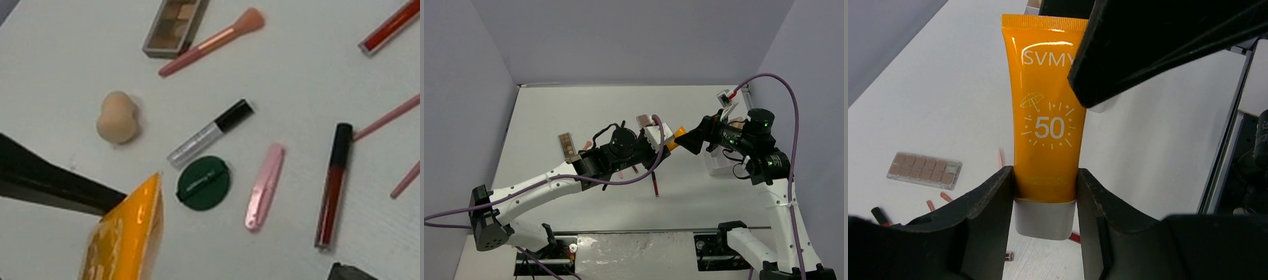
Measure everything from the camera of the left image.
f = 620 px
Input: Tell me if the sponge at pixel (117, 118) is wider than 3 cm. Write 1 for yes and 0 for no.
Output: 1
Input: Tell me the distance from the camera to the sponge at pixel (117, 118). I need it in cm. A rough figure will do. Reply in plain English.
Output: Maybe 61 cm.
